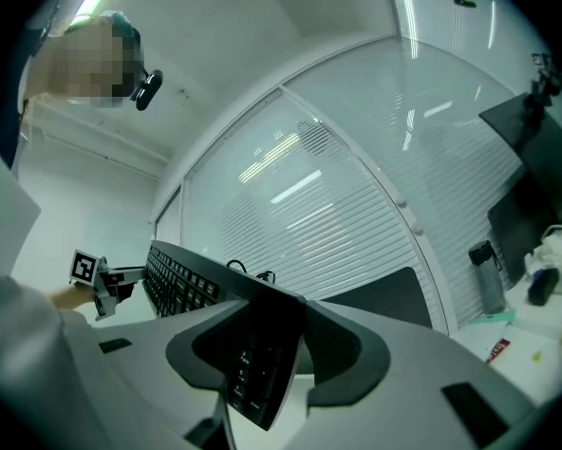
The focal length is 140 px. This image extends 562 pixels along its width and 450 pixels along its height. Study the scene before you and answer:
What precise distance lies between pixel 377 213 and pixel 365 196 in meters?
0.068

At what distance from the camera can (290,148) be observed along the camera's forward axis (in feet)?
2.138

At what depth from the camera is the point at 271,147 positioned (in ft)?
2.401

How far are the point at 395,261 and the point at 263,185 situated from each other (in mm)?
606

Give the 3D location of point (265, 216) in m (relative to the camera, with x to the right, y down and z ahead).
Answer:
(-0.068, -0.035, 0.617)

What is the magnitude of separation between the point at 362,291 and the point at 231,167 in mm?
957

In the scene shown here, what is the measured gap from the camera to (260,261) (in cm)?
56.7

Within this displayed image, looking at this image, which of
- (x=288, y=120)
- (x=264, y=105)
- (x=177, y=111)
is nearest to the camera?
(x=288, y=120)

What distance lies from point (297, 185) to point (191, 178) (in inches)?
47.21

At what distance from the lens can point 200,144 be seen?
49.51 inches

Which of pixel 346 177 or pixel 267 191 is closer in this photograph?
pixel 346 177

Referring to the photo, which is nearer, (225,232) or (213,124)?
(225,232)

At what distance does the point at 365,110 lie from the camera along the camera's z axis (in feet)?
1.562

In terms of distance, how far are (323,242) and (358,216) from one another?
0.457 ft

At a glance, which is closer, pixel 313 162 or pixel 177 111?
pixel 313 162

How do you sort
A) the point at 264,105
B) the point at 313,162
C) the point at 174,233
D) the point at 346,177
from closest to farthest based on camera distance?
the point at 346,177 → the point at 313,162 → the point at 264,105 → the point at 174,233

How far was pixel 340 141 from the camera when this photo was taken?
516 mm

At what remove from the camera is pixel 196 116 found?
155.4 centimetres

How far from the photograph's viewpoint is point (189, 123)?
1.616 m

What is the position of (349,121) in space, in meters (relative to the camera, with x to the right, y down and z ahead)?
(0.294, -0.447, 0.506)

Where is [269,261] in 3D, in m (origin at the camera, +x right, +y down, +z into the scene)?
(-0.046, 0.142, 0.545)

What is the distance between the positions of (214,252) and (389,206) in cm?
81.9

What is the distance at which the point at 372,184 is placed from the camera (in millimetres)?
418
